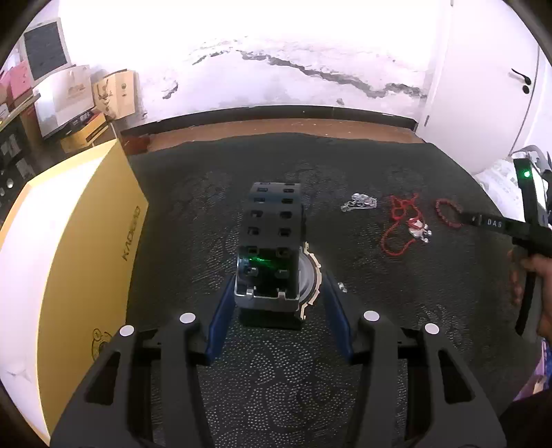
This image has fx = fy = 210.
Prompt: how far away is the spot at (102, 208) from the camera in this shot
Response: 149 millimeters

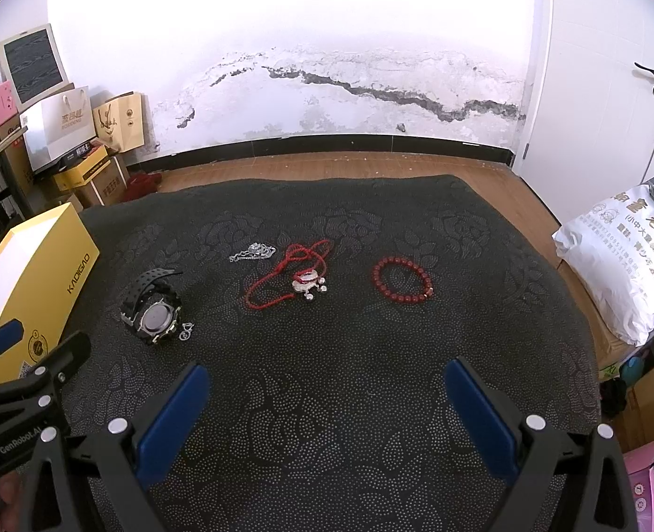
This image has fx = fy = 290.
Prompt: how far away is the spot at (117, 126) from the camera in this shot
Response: 1157 millimeters

